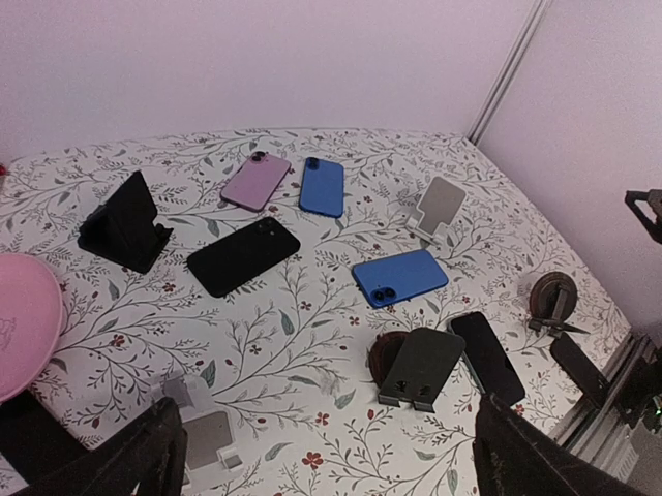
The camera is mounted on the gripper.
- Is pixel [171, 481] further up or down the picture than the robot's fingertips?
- Pixel [171, 481] is further down in the picture.
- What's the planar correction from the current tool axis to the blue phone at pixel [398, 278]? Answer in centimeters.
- Move the gripper 9.7 centimeters to the right and 16.7 centimeters down.
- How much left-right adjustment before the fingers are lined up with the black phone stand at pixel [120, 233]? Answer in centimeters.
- Around 22.8 centimeters to the left.
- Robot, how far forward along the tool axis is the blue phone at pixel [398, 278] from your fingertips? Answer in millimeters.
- About 357 millimeters, forward only.
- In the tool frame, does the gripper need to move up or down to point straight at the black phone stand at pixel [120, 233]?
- The gripper should go down.
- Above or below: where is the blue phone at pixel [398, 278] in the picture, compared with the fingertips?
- The blue phone at pixel [398, 278] appears above the fingertips in the picture.
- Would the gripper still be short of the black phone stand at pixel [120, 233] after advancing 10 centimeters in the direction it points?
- yes
